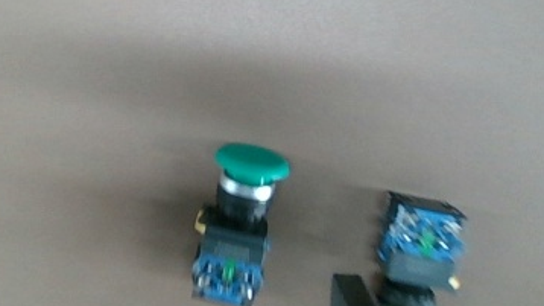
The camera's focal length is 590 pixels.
hand lateral shift for the green button at <248, 163> ... right by 3.5 centimetres
axial distance tip to the green button at <248, 163> ... 13.0 centimetres
